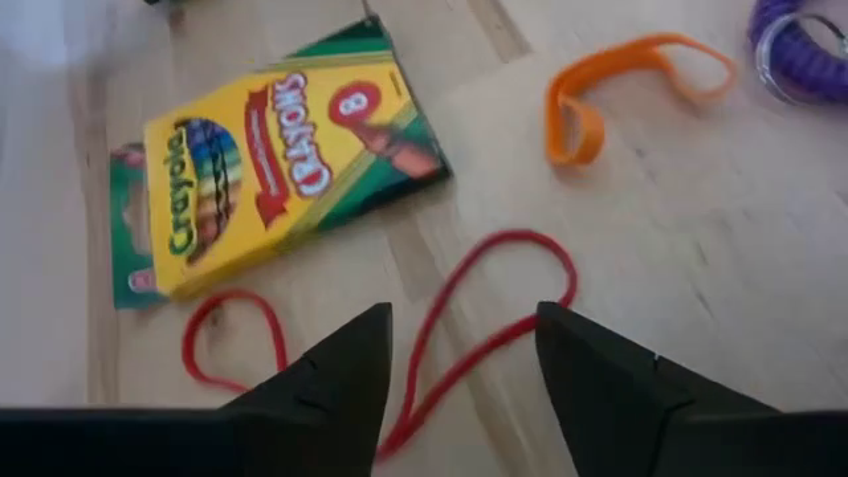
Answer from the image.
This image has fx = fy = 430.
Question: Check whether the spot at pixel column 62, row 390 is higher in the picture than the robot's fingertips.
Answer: No.

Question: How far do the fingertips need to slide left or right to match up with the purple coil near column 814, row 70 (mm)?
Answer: Should be 90 mm to the right.

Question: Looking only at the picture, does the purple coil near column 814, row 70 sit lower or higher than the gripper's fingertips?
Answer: In the picture, the purple coil near column 814, row 70 appears higher than the gripper's fingertips.

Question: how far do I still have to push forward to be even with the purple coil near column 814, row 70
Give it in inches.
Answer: Still 0.9 in.

